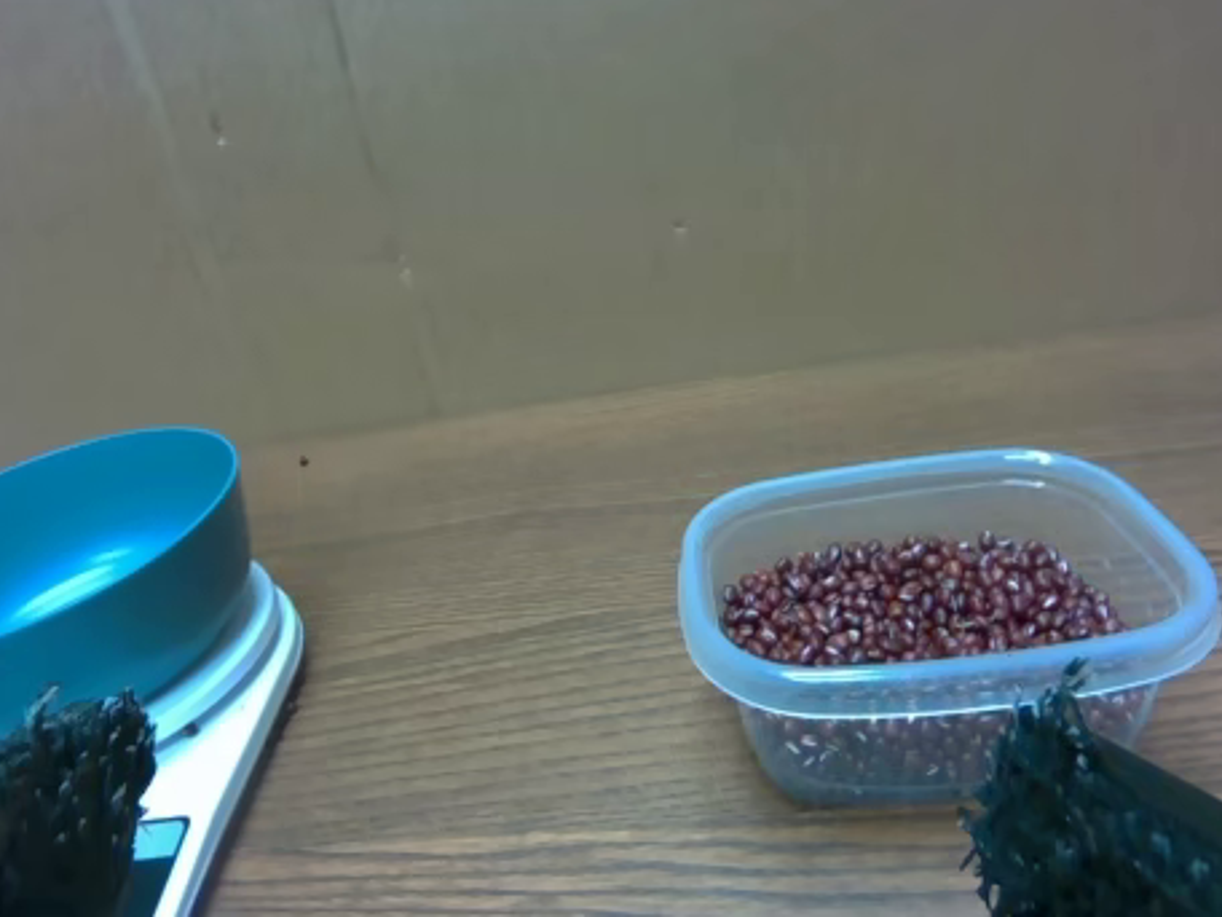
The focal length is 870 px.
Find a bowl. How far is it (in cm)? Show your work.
Pixel: (866, 733)
Opposite edges: (694, 662), (1214, 587)
Apparent size = √((1214 - 694)² + (662 - 587)²) = 525 px
Actual size ≈ 15.2 cm
Distance = focal length · actual size / apparent size = 870 · 15.2 / 525 = 25.2 cm
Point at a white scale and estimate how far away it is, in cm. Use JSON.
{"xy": [213, 711], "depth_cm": 35.4}
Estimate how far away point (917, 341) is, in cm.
60.4
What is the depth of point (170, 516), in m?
0.432
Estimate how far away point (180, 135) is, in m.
0.570
